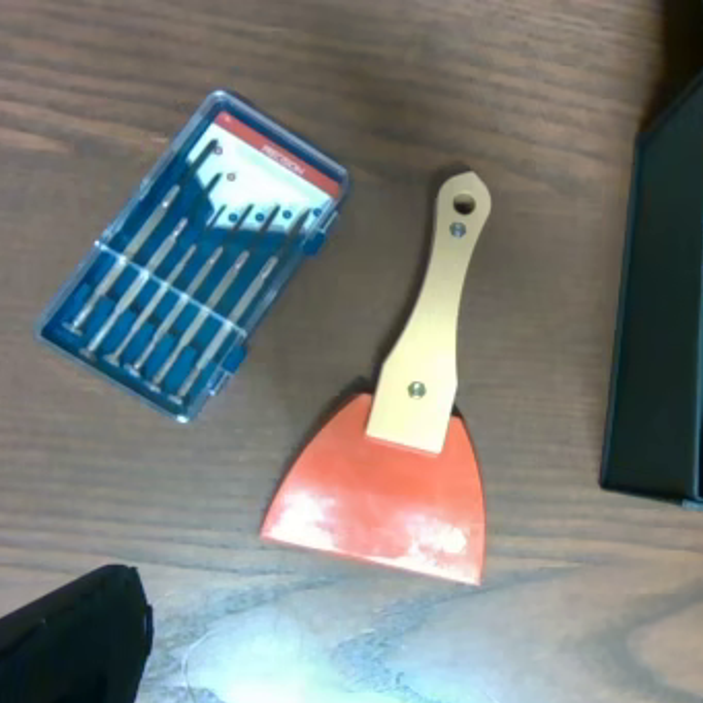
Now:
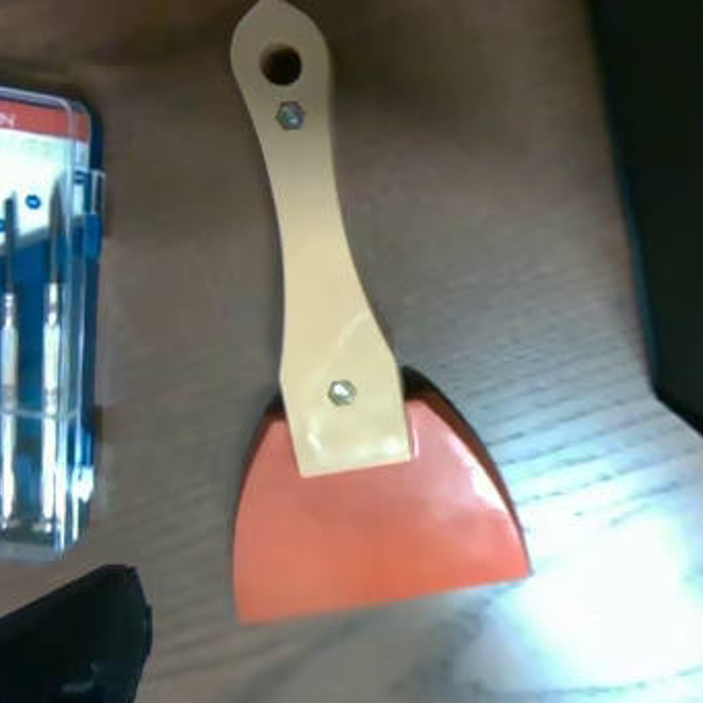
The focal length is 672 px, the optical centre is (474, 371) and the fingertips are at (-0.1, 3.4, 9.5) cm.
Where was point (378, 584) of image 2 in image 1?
[370, 543]
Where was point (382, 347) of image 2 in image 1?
[453, 376]
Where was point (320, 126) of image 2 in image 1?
[471, 241]
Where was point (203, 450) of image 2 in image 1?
[297, 402]
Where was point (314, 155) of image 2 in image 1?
[461, 254]
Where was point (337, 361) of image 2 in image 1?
[422, 371]
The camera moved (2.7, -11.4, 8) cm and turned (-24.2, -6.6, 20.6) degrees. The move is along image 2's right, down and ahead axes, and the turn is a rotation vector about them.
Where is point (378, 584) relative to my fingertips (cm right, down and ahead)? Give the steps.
Match in image 1: (370, 543)
Lens distortion: small
Without the rotation = (370, 543) rotated by (24.2, 6.6, -20.6) degrees = (464, 271)
Disparity in y = 271 - 584 = -313 px
Pixels from centre = 271 - 371 = -100 px
Depth = (focal length * move down - pixels from centre * move ahead) / disparity = (672 * (-11.4) - (-100) * 8) / (-313) = (-7660.8 - (-800)) / (-313) = -6860.8 / (-313) = 21.9 cm
Right of the camera = (x - centre x) * depth / focal length = (378 - 474) * 21.9 / 672 = -3.1 cm
Down from the camera = (y - centre y) * depth / focal length = (584 - 371) * 21.9 / 672 = 6.9 cm
Offset = (right, down, depth) - fingertips = (-3.1, 6.9, 21.9) - (-0.1, 3.4, 9.5) = (-3.0, 3.5, 12.4) cm
Is that point where the fingertips would close? no
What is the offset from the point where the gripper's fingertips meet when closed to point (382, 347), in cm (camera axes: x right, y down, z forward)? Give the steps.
Match in image 1: (453, 376)
Lens distortion: small
Without the rotation = (453, 376) rotated by (24.2, 6.6, -20.6) degrees = (480, 74)
Disparity in y = 74 - 347 = -273 px
Pixels from centre = 74 - 371 = -297 px
Depth = (focal length * move down - pixels from centre * move ahead) / disparity = (672 * (-11.4) - (-297) * 8) / (-273) = (-7660.8 - (-2376)) / (-273) = -5284.8 / (-273) = 19.4 cm
Right of the camera = (x - centre x) * depth / focal length = (382 - 474) * 19.4 / 672 = -2.7 cm
Down from the camera = (y - centre y) * depth / focal length = (347 - 371) * 19.4 / 672 = -0.7 cm
Offset = (right, down, depth) - fingertips = (-2.7, -0.7, 19.4) - (-0.1, 3.4, 9.5) = (-2.6, -4.1, 9.9) cm
Is that point where the fingertips would close? no
